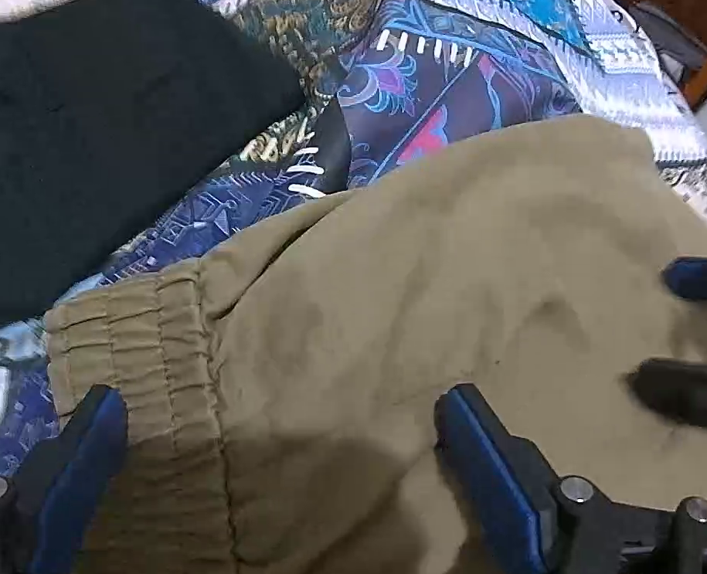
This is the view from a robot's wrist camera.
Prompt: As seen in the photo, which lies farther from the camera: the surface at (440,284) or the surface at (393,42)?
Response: surface at (393,42)

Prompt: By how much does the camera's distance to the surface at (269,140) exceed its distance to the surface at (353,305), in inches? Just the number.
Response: 3.9

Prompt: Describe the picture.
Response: Dark gripper fingers with blue pads are over a tan garment with a gathered elastic band, with black cloth and colorful patterned fabric behind it.

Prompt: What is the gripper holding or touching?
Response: It appears to be at the tan garment, but no firm grip on it is visible.

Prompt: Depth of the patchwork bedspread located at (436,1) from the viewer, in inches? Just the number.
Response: 9.0

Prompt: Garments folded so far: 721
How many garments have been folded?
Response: 721 garments

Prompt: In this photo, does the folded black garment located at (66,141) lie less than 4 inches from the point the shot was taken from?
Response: No

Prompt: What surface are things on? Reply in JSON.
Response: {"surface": "colorful patterned fabric"}

